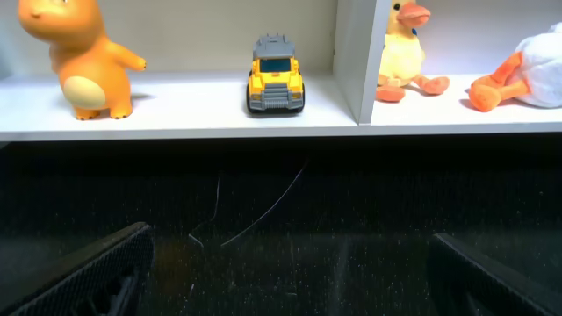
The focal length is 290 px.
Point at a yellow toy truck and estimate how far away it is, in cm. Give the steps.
Location: (276, 86)
Endpoints: (249, 73), (299, 73)
Size in the image = 299 − 249 = 50 px
Physical size ≈ 5.2 cm
Distance = focal length × physical size ÷ size in the image = 290 × 5.2 ÷ 50 = 30.2 cm
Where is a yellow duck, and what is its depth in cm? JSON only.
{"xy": [402, 60], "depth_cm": 33.8}
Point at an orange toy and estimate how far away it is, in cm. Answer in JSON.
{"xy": [90, 61], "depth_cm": 28.2}
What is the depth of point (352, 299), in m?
0.23
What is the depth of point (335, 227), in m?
0.30
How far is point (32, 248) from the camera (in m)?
0.29
